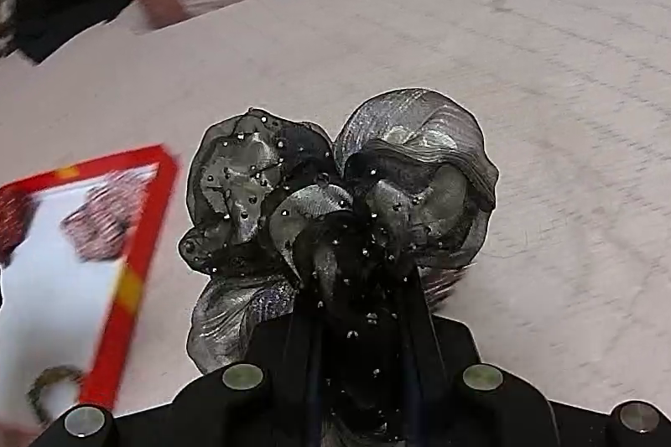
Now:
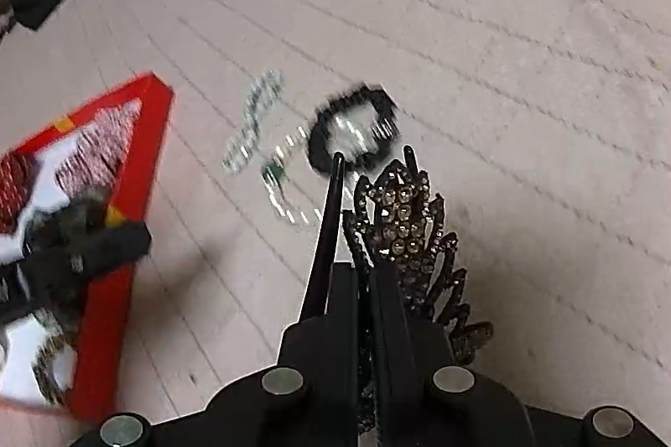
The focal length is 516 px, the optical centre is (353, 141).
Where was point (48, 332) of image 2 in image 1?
[47, 364]
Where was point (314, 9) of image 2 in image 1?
[315, 114]
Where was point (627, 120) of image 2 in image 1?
[569, 254]
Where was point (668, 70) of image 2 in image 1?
[608, 216]
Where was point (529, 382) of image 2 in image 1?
hidden
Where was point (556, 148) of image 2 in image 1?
[509, 270]
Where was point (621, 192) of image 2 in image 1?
[556, 311]
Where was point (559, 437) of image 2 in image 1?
on the gripper
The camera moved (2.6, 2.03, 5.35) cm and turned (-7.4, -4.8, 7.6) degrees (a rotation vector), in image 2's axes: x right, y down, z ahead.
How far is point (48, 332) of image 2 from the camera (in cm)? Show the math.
In image 1: (47, 364)
Lens distortion: too large to triangulate
Depth ~ 31.3 cm
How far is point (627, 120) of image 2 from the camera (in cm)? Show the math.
In image 1: (569, 254)
Lens distortion: too large to triangulate
Depth ~ 19.9 cm
